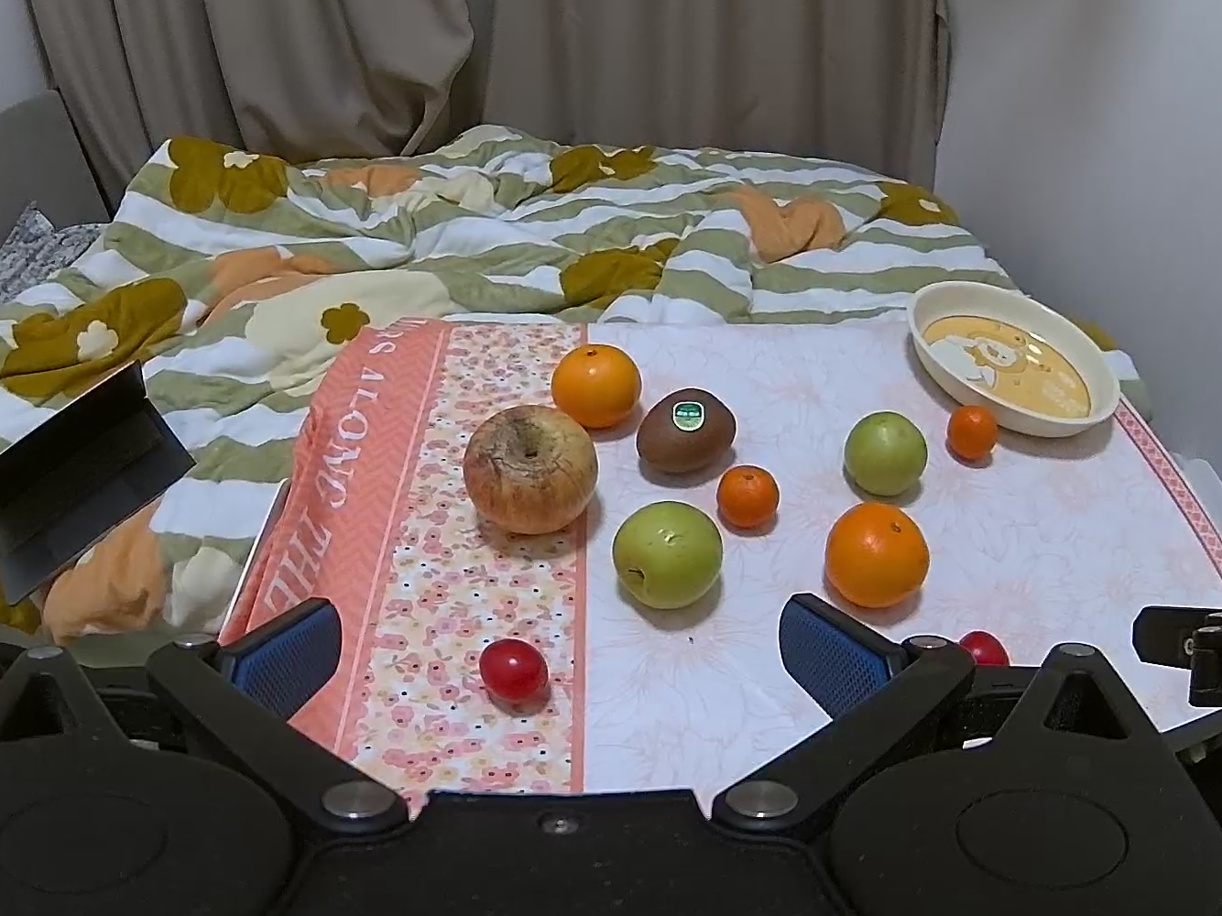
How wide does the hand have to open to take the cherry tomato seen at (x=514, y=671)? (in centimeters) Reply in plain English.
The cherry tomato seen at (x=514, y=671) has a width of 2.9 centimeters.

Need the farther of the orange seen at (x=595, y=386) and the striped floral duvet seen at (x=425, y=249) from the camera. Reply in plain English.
Seen from the camera, of the orange seen at (x=595, y=386) and the striped floral duvet seen at (x=425, y=249) the further one is the striped floral duvet.

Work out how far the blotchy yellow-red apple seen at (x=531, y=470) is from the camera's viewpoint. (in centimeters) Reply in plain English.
Looking through the camera, the blotchy yellow-red apple seen at (x=531, y=470) is about 34.9 centimeters away.

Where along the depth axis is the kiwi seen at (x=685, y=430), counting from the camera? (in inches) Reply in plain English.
The estimated depth of the kiwi seen at (x=685, y=430) from the camera is 15.5 inches.

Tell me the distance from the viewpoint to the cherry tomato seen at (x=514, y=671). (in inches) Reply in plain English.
The cherry tomato seen at (x=514, y=671) lies at roughly 11.6 inches from the camera.

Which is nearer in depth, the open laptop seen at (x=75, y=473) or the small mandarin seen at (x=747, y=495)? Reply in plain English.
Out of the open laptop seen at (x=75, y=473) and the small mandarin seen at (x=747, y=495), closest to the camera is the small mandarin.

